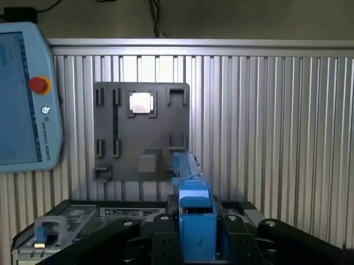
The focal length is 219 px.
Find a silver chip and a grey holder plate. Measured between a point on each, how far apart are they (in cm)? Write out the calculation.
Silver chip: at (141, 103), depth ≈ 45.3 cm
Grey holder plate: at (133, 143), depth ≈ 47.6 cm
Gap across the image ≈ 8.8 cm
Depth gap = 47.6 - 45.3 = 2.3 cm
Straight-line distance = √(gap across the image² + depth gap²) = √(8.8² + 2.3²) = 9.1 cm
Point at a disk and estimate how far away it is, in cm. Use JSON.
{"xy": [195, 212], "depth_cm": 11.9}
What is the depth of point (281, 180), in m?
0.493
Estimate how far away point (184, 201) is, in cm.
11.9
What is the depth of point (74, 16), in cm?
125.8
